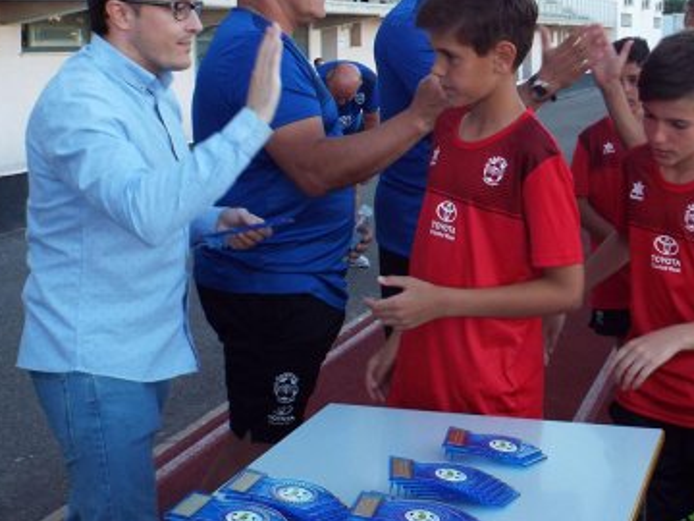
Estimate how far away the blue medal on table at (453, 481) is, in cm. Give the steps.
Endpoints: (388, 473), (518, 493)
True size: about 23.9 cm
Size in the image = sqrt((518 - 388)^2 + (493 - 473)^2) = 132 px
Focal length: about 1060 px
Depth = focal length * true size / size in the image = 1060 * 23.9 / 132 = 191.9 cm
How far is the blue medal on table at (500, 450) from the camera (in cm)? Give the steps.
Endpoints: (443, 441), (545, 457)
True size: about 20.5 cm
Size in the image = sqrt((545 - 443)^2 + (457 - 441)^2) = 103 px
Depth = focal length * true size / size in the image = 1060 * 20.5 / 103 = 211.0 cm
